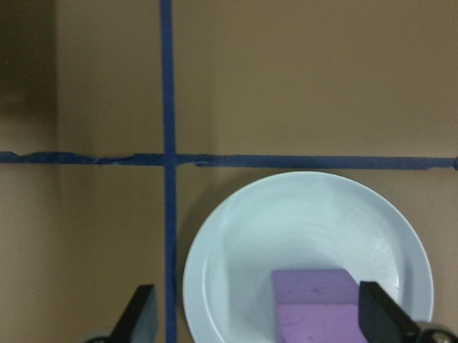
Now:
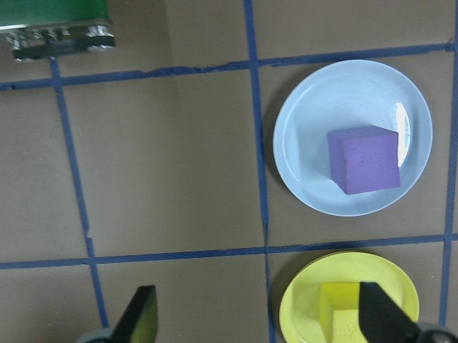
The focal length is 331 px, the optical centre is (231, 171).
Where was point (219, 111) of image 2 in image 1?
[115, 221]
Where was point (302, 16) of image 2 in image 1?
[243, 102]
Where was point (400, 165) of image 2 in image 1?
hidden
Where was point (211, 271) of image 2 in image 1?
out of view
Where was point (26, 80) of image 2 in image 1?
out of view
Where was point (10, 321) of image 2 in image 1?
out of view
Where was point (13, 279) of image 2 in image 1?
out of view
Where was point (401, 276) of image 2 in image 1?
out of view
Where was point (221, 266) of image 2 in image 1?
out of view
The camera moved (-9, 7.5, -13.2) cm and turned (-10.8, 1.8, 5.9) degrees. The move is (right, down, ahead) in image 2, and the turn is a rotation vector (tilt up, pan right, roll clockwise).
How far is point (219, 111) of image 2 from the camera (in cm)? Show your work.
Match in image 1: (115, 221)
Lens distortion: small
Corrected for the turn = (115, 221) rotated by (10.8, -1.8, -5.9) degrees = (107, 171)
Disparity in x = 107 - 219 = -112 px
Pixels from centre = 107 - 231 = -124 px
Depth = (focal length · move right - pixels from centre · move ahead) / disparity = (331 · (-9) - (-124) · (-13.2)) / (-112) = (-2979 - 1636.8) / (-112) = -4615.8 / (-112) = 41.2 cm
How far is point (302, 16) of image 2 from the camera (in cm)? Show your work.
Match in image 1: (243, 102)
Lens distortion: small
Corrected for the turn = (243, 102) rotated by (10.8, -1.8, -5.9) degrees = (222, 33)
Disparity in x = 222 - 302 = -80 px
Pixels from centre = 222 - 231 = -9 px
Depth = (focal length · move right - pixels from centre · move ahead) / disparity = (331 · (-9) - (-9) · (-13.2)) / (-80) = (-2979 - 118.8) / (-80) = -3097.8 / (-80) = 38.7 cm
